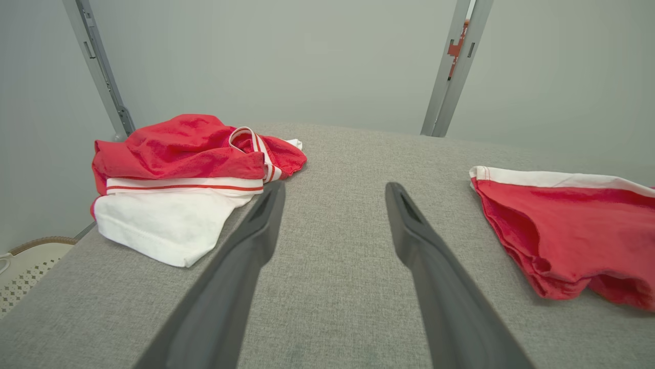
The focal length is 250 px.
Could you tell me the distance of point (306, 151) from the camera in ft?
1.182

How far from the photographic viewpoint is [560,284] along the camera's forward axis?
17.9cm

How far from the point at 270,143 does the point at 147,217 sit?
152mm

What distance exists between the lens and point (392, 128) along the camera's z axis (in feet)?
2.443

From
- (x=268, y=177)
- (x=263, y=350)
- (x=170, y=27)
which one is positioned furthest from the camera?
(x=170, y=27)

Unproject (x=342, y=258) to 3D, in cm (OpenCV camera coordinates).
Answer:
(1.4, 7.1, 21.6)

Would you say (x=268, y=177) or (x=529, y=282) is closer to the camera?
(x=529, y=282)

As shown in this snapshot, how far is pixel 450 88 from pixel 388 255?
0.610 m

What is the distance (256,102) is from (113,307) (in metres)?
0.653

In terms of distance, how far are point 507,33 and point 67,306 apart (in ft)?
2.858

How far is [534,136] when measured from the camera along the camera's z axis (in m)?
0.708

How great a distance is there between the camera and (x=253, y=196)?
27.1 centimetres

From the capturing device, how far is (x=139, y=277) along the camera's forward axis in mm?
198

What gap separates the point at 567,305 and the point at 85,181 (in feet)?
2.735

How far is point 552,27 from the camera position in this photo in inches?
22.01

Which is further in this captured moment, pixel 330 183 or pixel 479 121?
pixel 479 121

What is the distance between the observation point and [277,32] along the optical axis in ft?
2.081

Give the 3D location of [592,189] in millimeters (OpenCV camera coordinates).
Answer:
(305, 16, 271)

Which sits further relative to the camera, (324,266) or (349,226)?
(349,226)

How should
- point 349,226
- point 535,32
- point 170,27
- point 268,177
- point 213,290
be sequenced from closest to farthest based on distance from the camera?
point 213,290
point 349,226
point 268,177
point 535,32
point 170,27

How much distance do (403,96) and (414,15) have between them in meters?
0.192

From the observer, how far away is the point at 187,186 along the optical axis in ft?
0.875

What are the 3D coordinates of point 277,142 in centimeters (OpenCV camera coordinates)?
(-6.1, -4.2, 31.2)
